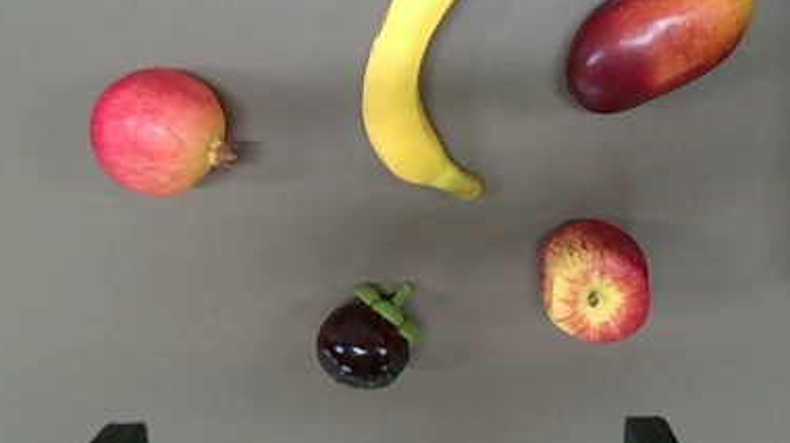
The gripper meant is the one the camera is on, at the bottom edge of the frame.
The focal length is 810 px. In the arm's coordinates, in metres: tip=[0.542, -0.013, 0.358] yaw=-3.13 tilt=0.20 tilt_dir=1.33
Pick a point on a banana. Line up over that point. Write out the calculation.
Banana: pixel (420, 48)
Spot straight below the gripper: (454, 73)
Error right in the image ≈ -0.019 m
Error up in the image ≈ 0.022 m
Image right, in the arm's axes = (cos(yaw), sin(yaw)) = (cos(-3.13), sin(-3.13)) = (-1.000, -0.012)
Image up, in the arm's axes = (-sin(yaw), cos(yaw)) = (0.012, -1.000)
Move = error right × image right + error up × image up = -0.019 × (-1.000, -0.012) + 0.022 × (0.012, -1.000) = (0.019, -0.022) m
New position = tip + move = (0.542, -0.013) + (0.019, -0.022) = (0.561, -0.035) m
Length of the move = √(0.019² + (-0.022)²) = 0.029 m
Lined up before the move (within 0.02 m)? 0.029 ≥ 0.02, so no
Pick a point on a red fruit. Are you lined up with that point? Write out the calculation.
Red fruit: pixel (156, 132)
Spot straight below the gripper: (454, 73)
Error right in the image ≈ -0.169 m
Error up in the image ≈ -0.017 m
Image right, in the arm's axes = (cos(yaw), sin(yaw)) = (cos(-3.13), sin(-3.13)) = (-1.000, -0.012)
Image up, in the arm's axes = (-sin(yaw), cos(yaw)) = (0.012, -1.000)
Move = error right × image right + error up × image up = -0.169 × (-1.000, -0.012) + (-0.017) × (0.012, -1.000) = (0.169, 0.019) m
New position = tip + move = (0.542, -0.013) + (0.169, 0.019) = (0.711, 0.006) m
Length of the move = √(0.169² + 0.019²) = 0.170 m
Lined up (within 0.02 m)? 0.170 ≥ 0.02, so no
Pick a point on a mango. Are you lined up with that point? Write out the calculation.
Mango: pixel (660, 32)
Spot straight below the gripper: (454, 73)
Error right in the image ≈ 0.116 m
Error up in the image ≈ 0.034 m
Image right, in the arm's axes = (cos(yaw), sin(yaw)) = (cos(-3.13), sin(-3.13)) = (-1.000, -0.012)
Image up, in the arm's axes = (-sin(yaw), cos(yaw)) = (0.012, -1.000)
Move = error right × image right + error up × image up = 0.116 × (-1.000, -0.012) + 0.034 × (0.012, -1.000) = (-0.116, -0.035) m
New position = tip + move = (0.542, -0.013) + (-0.116, -0.035) = (0.426, -0.048) m
Length of the move = √((-0.116)² + (-0.035)²) = 0.121 m
Lined up (within 0.02 m)? 0.121 ≥ 0.02, so no
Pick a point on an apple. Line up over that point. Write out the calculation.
Apple: pixel (597, 281)
Spot straight below the gripper: (454, 73)
Error right in the image ≈ 0.086 m
Error up in the image ≈ -0.116 m
Image right, in the arm's axes = (cos(yaw), sin(yaw)) = (cos(-3.13), sin(-3.13)) = (-1.000, -0.012)
Image up, in the arm's axes = (-sin(yaw), cos(yaw)) = (0.012, -1.000)
Move = error right × image right + error up × image up = 0.086 × (-1.000, -0.012) + (-0.116) × (0.012, -1.000) = (-0.087, 0.115) m
New position = tip + move = (0.542, -0.013) + (-0.087, 0.115) = (0.455, 0.102) m
Length of the move = √((-0.087)² + 0.115²) = 0.144 m
Lined up before the move (within 0.02 m)? 0.144 ≥ 0.02, so no
